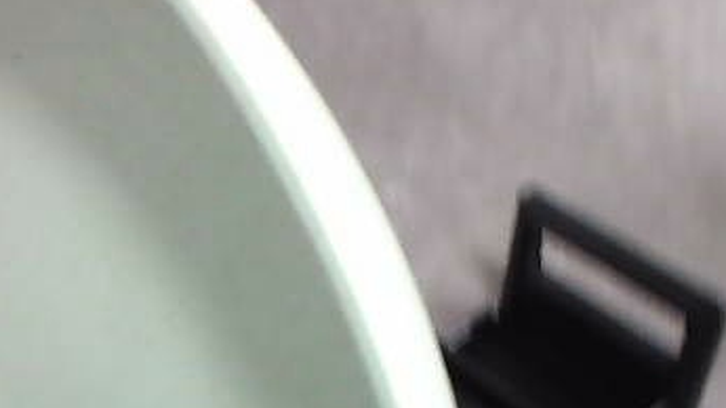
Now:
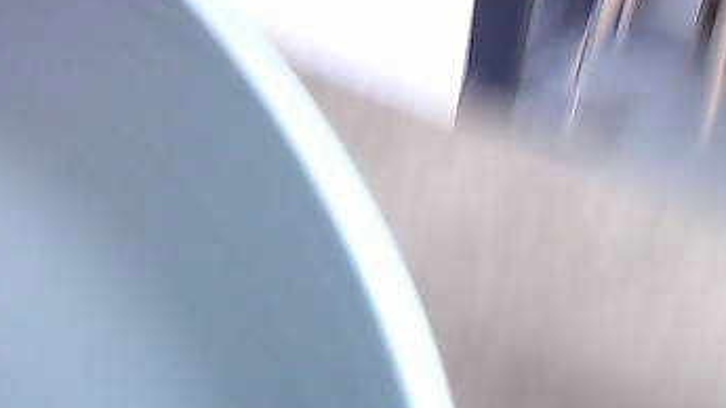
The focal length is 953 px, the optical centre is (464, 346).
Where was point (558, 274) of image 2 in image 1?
out of view
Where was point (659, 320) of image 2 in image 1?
out of view
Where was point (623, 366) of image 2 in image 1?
out of view
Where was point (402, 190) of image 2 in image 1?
out of view
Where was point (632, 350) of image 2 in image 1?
out of view
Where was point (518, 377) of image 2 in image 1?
out of view
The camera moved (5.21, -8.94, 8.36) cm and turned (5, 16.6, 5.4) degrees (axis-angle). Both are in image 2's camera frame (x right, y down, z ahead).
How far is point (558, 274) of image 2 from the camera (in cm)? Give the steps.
In image 1: out of view, so can't triangulate
Estimated depth ≈ 75.1 cm
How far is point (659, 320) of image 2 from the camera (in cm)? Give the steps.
In image 1: out of view, so can't triangulate
Estimated depth ≈ 72.3 cm
